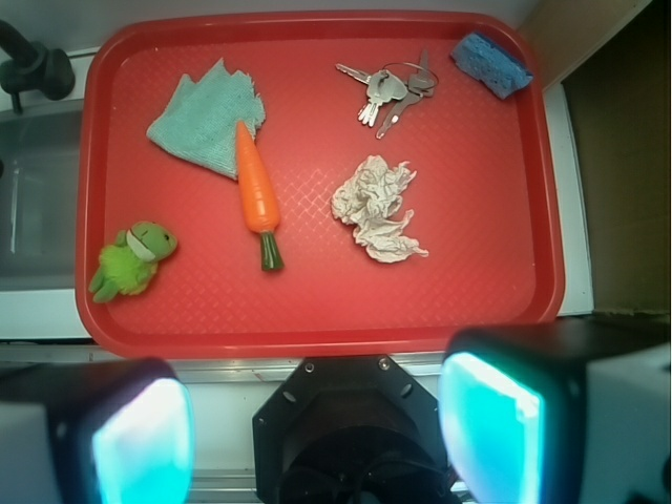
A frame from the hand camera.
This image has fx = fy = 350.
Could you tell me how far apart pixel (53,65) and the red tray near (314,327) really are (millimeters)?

325

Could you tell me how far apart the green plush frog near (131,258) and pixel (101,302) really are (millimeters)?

55

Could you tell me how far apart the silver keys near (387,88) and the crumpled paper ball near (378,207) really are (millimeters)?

120

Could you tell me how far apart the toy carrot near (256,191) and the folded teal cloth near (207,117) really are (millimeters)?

82

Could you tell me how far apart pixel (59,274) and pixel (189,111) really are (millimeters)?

180

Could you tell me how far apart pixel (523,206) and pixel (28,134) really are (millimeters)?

454

